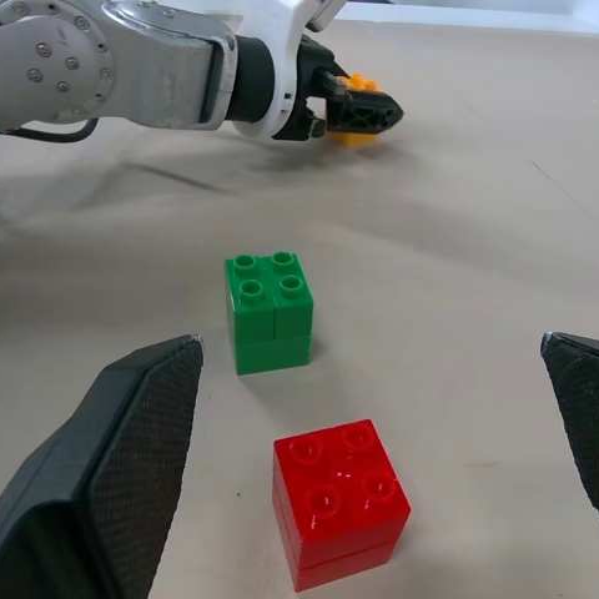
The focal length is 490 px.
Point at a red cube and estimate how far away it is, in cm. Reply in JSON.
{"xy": [341, 499], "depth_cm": 13.9}
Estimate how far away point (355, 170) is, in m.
0.346
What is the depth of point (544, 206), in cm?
33.9
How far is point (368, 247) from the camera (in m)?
0.282
